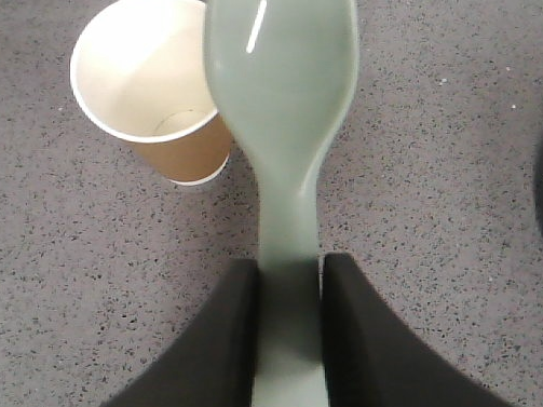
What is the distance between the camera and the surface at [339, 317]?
9.5 cm

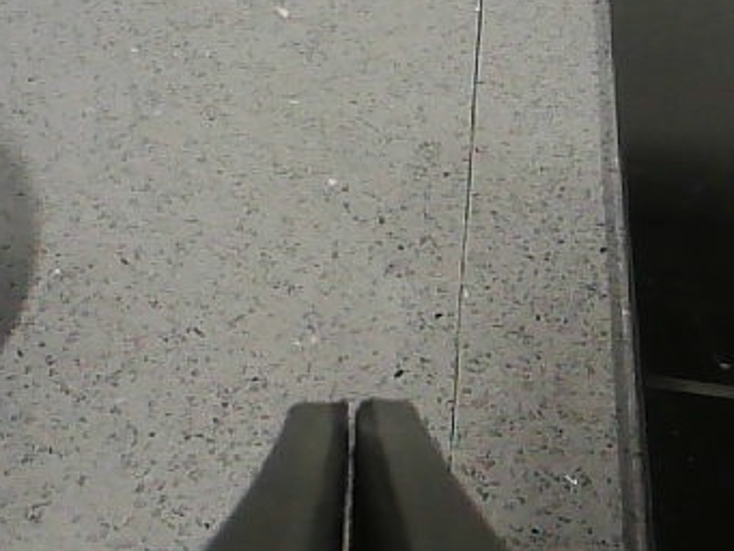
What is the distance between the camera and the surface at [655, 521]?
32.9 cm

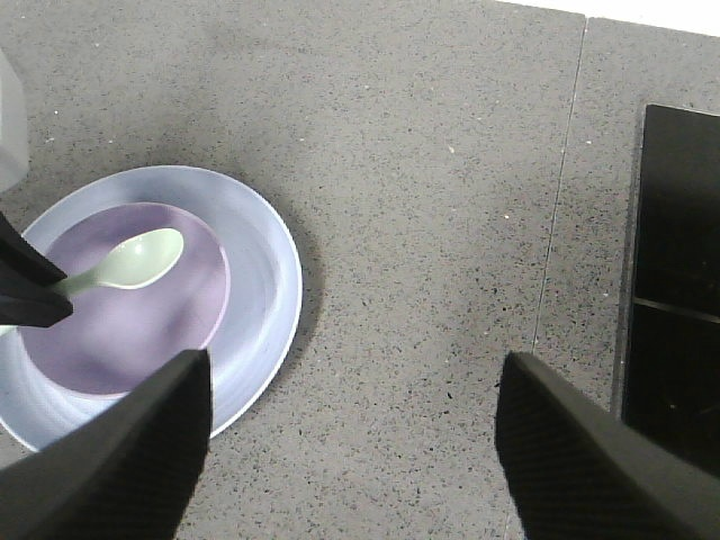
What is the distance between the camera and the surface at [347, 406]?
37.8 cm

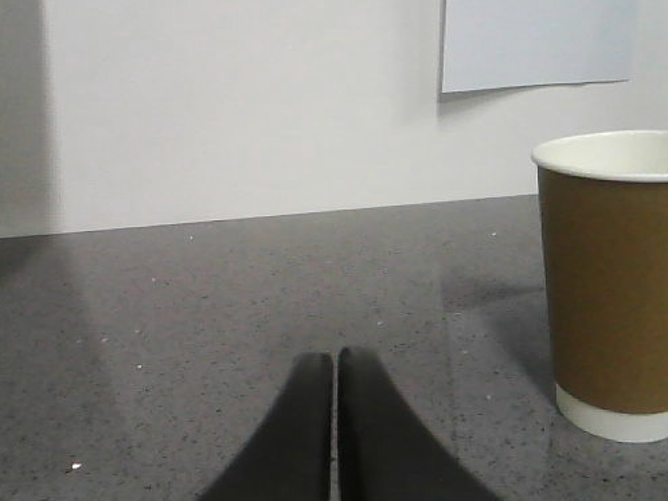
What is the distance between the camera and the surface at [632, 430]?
30.8 cm

